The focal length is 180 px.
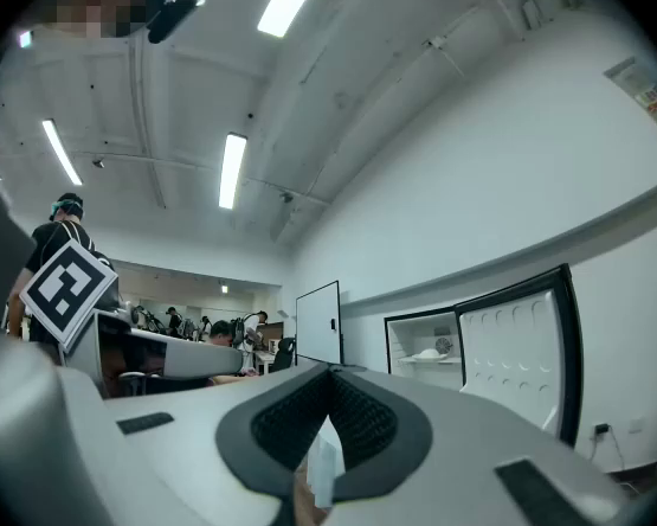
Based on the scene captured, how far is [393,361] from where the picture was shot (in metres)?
0.799

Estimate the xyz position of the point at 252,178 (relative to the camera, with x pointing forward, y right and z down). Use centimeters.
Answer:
(235.9, -108.5, -123.4)

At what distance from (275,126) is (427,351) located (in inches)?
97.50

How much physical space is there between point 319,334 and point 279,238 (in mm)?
2316

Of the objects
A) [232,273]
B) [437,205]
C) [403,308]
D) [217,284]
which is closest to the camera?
[437,205]

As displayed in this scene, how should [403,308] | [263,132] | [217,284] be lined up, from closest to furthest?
[403,308] < [263,132] < [217,284]

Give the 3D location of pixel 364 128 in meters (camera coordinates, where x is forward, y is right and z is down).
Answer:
(1.685, 0.381, -1.459)

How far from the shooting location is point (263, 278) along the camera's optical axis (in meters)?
3.470

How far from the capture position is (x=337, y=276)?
2.236 meters

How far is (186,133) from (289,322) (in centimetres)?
341.2

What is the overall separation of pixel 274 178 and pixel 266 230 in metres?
1.503

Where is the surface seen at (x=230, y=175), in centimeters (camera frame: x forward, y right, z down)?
(187.7, -116.1, -105.1)

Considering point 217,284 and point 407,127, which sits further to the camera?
point 217,284

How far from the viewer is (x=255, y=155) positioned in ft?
6.776

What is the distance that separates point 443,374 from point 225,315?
490.7 centimetres

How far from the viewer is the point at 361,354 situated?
1824 millimetres

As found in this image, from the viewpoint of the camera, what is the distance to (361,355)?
5.977ft

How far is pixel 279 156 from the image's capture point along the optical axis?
2132mm

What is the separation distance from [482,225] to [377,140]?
1530 millimetres

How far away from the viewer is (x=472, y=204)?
0.993 m

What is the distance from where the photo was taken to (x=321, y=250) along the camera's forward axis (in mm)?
2760

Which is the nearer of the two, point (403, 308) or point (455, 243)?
point (455, 243)

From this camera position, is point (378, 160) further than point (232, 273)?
No
